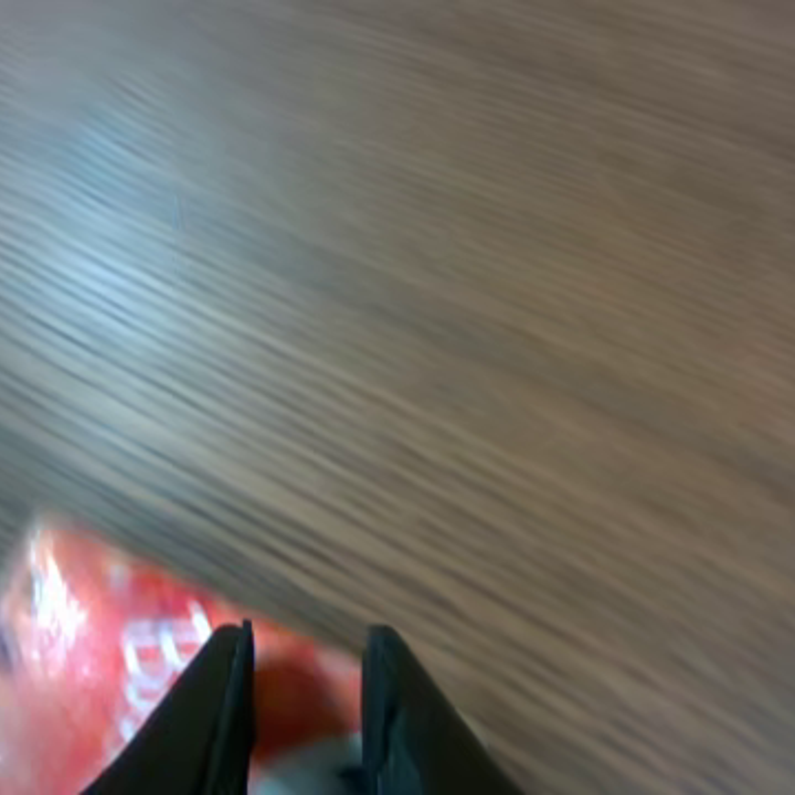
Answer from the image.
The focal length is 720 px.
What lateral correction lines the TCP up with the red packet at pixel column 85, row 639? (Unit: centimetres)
Roughly 3.9cm left.
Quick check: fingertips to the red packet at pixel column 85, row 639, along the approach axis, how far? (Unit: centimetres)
It's 2.4cm.
